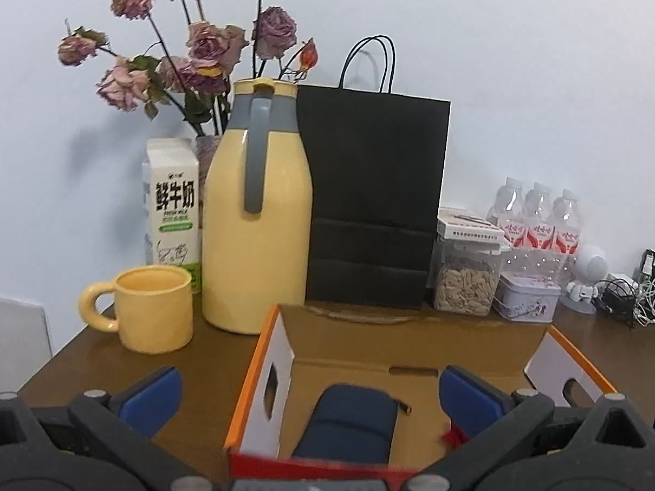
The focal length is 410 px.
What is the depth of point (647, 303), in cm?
63.8
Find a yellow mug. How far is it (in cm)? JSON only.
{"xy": [152, 321], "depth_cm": 42.4}
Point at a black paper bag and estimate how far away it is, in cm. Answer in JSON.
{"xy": [375, 150], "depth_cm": 57.5}
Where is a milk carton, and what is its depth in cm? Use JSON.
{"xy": [170, 170], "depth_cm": 53.5}
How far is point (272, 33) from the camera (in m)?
0.454
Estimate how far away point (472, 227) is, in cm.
55.4
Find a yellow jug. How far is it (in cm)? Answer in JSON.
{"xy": [258, 184], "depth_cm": 42.1}
